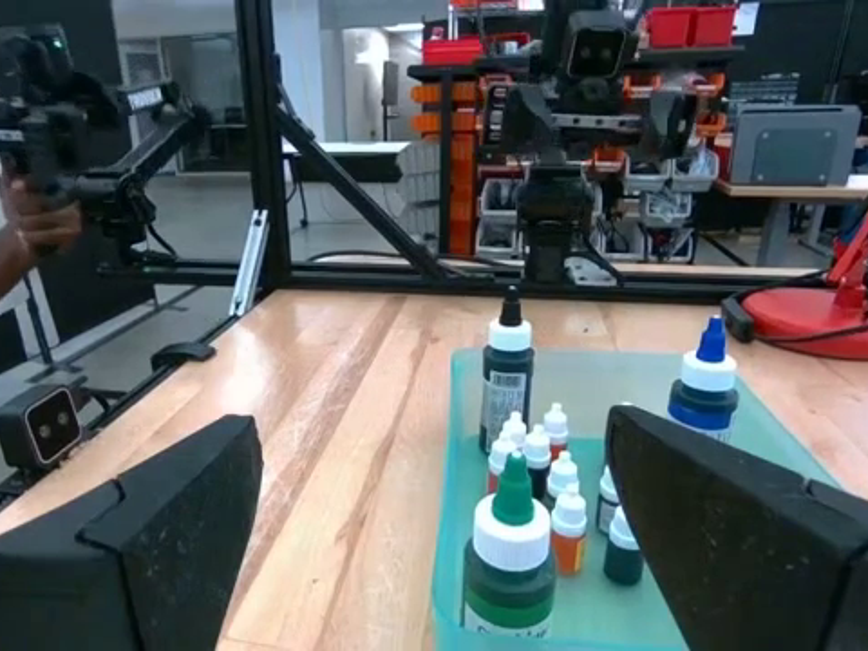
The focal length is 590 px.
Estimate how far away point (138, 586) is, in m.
0.06
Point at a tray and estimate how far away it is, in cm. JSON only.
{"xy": [613, 617], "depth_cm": 28.2}
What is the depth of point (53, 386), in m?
0.42
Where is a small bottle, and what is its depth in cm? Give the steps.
Location: (568, 518)
Edge pixels: (569, 492), (569, 574)
Span in the image = 574 − 492 = 82 px
True span ≈ 4.3 cm
Depth = focal length × true span ÷ span in the image = 590 × 4.3 ÷ 82 = 30.9 cm
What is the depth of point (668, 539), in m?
0.09
